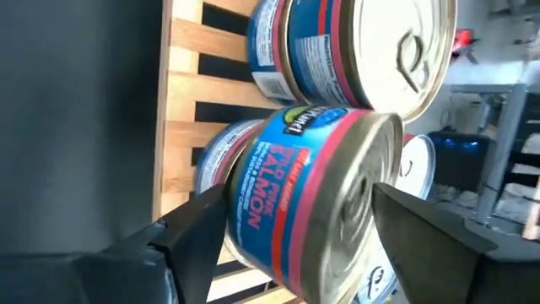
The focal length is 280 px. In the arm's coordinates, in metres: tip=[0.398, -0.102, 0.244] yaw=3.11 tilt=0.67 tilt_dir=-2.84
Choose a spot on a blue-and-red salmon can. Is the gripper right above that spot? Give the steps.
Blue-and-red salmon can: pixel (312, 194)
Where the gripper would land: (145, 141)
Offset right in the image: about -0.010 m (as if seen from straight overhead; perspective puts the point's pixel right of the landing spot)
Offset up in the image: about 0.009 m (as if seen from straight overhead; perspective puts the point's pixel below the landing spot)
Image right, in the arm's axes = (cos(yaw), sin(yaw)) = (cos(3.11), sin(3.11)) = (-1.000, 0.032)
Image up, in the arm's axes = (-sin(yaw), cos(yaw)) = (-0.032, -1.000)
Move = offset right * image right + offset up * image up = -0.010 * (-1.000, 0.032) + 0.009 * (-0.032, -1.000) = (0.010, -0.009) m
Target = tip + move = (0.398, -0.102) + (0.010, -0.009) = (0.408, -0.111) m
Length of the move = sqrt(0.010^2 + (-0.009)^2) = 0.013 m
Lined up (within 0.02 m)? 0.013 < 0.02, so yes
